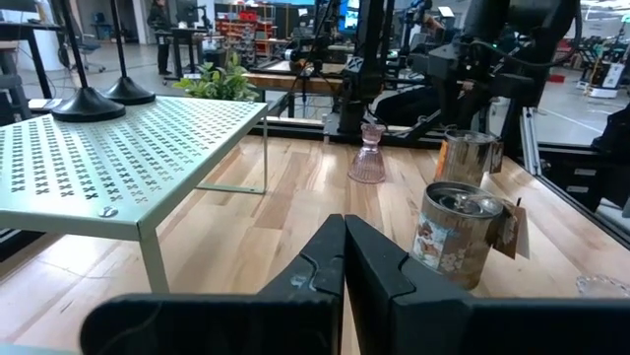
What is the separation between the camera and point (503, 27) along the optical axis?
460 mm

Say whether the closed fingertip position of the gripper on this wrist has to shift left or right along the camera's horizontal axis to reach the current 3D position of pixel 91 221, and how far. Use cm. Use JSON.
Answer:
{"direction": "left", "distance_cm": 13.1}

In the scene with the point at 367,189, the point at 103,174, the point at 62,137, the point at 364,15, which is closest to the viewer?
the point at 103,174

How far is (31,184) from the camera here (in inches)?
7.92

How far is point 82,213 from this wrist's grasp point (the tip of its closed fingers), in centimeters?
15.2

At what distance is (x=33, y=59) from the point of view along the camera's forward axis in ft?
11.520

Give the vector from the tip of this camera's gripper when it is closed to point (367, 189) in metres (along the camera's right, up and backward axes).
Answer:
(0.074, 0.003, -0.424)

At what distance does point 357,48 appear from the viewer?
0.673 metres

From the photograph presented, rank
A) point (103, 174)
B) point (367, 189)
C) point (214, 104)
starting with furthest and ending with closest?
1. point (367, 189)
2. point (214, 104)
3. point (103, 174)

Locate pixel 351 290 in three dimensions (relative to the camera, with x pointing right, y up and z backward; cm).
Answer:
(1.0, -3.2, -9.2)

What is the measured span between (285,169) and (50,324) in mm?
394

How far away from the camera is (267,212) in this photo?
0.452m

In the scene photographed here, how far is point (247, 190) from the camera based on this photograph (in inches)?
19.86

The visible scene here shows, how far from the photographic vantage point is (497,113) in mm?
786

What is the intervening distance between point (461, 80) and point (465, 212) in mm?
272

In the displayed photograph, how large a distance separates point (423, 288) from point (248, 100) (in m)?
0.700

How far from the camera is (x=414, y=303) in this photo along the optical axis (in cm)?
5.2

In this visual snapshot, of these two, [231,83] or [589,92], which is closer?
[231,83]

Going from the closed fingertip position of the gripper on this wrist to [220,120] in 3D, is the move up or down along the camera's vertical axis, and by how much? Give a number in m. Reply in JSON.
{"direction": "up", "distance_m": 0.087}

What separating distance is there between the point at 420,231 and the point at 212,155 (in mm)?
220

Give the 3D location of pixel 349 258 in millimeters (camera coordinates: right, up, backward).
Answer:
(9, -22, -88)

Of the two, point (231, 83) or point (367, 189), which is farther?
point (231, 83)

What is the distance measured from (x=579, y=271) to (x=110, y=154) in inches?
19.90

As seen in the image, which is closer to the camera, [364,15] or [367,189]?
[367,189]

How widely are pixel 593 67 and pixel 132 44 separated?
5.481 meters

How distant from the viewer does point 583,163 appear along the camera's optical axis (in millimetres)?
718

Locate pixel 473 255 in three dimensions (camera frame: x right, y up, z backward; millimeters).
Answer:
(153, -74, -310)
